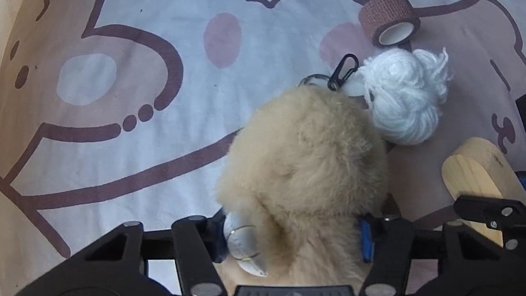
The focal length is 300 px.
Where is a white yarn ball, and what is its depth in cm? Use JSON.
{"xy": [404, 84], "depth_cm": 16.8}
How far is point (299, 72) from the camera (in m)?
0.208
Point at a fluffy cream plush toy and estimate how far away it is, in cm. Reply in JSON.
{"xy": [305, 168], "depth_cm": 11.6}
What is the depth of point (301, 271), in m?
0.108
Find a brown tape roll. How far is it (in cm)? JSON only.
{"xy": [389, 19], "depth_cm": 18.9}
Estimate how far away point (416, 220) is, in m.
0.185
